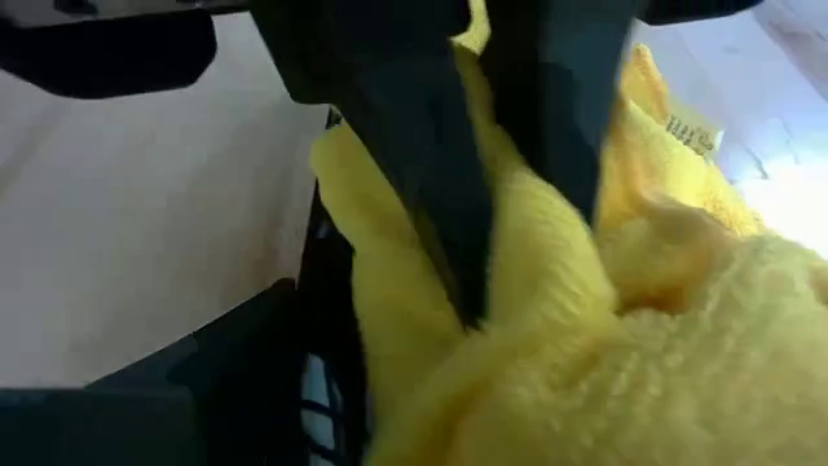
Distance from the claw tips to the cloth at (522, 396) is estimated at 2.2 in.
